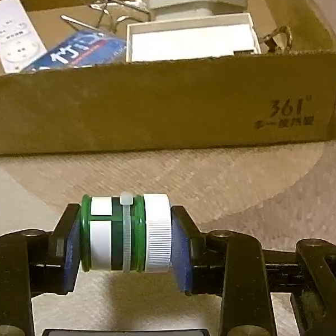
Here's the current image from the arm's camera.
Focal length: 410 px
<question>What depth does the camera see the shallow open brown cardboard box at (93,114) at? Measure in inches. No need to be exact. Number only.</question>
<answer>9</answer>
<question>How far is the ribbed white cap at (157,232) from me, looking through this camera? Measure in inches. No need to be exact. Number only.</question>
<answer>5</answer>
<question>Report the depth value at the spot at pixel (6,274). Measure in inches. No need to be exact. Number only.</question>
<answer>3</answer>
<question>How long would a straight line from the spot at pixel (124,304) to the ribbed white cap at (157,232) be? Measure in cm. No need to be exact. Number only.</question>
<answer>8</answer>
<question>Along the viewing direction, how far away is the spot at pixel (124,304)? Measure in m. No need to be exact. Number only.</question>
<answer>0.19</answer>
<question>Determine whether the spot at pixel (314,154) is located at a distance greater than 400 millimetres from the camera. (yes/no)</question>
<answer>No.</answer>
